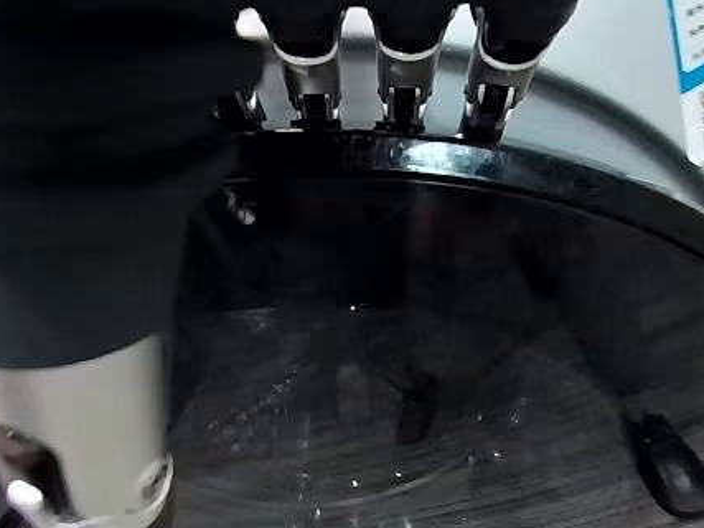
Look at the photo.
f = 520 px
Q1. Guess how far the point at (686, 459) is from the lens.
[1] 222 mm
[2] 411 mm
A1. 1

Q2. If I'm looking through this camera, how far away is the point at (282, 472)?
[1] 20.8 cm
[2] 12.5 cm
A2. 1

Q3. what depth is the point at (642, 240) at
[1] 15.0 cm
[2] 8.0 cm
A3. 1

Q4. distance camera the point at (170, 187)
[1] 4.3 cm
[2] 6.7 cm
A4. 2

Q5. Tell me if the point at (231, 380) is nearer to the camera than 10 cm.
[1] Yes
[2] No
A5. 2

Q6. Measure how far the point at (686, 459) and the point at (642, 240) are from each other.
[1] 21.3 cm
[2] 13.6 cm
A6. 2

